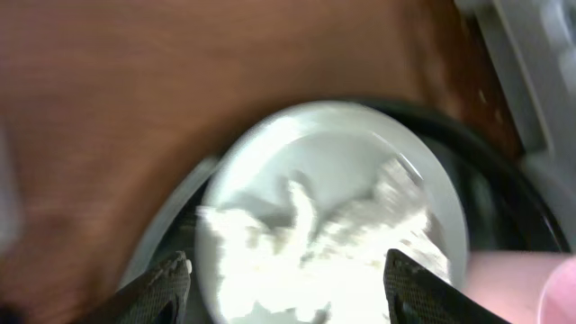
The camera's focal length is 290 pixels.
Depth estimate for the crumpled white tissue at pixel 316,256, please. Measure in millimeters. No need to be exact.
202 millimeters
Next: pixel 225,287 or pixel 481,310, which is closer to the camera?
pixel 481,310
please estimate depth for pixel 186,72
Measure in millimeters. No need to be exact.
225 millimeters
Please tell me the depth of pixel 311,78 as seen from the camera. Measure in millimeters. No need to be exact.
248 millimeters
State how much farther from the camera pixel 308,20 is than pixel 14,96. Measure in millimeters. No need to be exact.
62 millimeters
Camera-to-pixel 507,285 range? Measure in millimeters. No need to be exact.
178 millimeters
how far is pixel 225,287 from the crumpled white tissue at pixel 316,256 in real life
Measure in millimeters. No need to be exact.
63 millimeters
